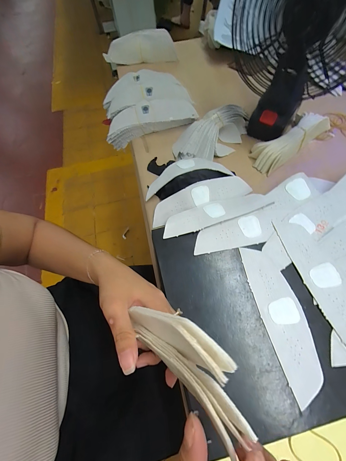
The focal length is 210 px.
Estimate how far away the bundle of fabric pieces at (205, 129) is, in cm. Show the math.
Edges: (172, 153), (247, 118)
True size ≈ 18.0 cm
Size in the image = √((247 - 172)² + (153 - 118)²) = 83 px
Distance = focal length × true size / size in the image = 210 × 18.0 / 83 = 45.5 cm
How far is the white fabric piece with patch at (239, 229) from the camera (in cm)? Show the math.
Edges: (194, 251), (271, 220)
True size ≈ 13.7 cm
Size in the image = √((271 - 194)² + (251 - 220)²) = 83 px
Distance = focal length × true size / size in the image = 210 × 13.7 / 83 = 34.7 cm
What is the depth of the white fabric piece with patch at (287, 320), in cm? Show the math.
Edges: (243, 247), (308, 406)
True size ≈ 23.9 cm
Size in the image = √((308 - 243)² + (406 - 247)²) = 172 px
Distance = focal length × true size / size in the image = 210 × 23.9 / 172 = 29.2 cm
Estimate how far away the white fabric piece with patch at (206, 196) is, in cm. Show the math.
Edges: (152, 226), (251, 189)
True size ≈ 20.1 cm
Size in the image = √((251 - 152)² + (226 - 189)²) = 106 px
Distance = focal length × true size / size in the image = 210 × 20.1 / 106 = 39.8 cm
